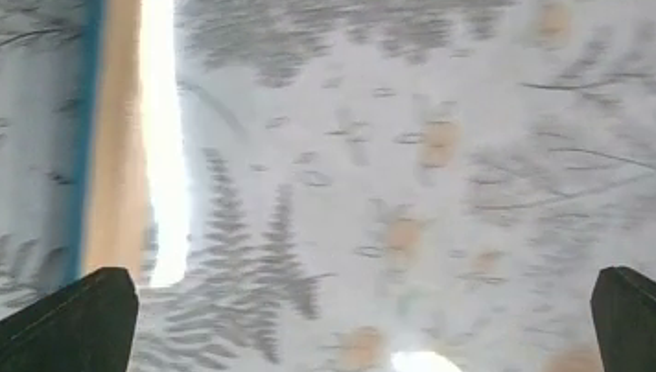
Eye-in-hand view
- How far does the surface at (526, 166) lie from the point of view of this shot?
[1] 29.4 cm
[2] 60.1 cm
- 1
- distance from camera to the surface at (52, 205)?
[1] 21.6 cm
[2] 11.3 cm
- 1
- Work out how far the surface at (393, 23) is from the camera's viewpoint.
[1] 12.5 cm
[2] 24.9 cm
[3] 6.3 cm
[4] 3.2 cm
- 2
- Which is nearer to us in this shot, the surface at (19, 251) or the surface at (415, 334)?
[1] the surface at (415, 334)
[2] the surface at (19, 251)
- 2
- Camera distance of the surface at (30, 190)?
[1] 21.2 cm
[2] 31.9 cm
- 1
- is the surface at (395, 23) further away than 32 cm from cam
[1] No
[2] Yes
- 1
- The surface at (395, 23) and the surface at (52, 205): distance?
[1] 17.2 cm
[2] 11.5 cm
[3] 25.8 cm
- 2
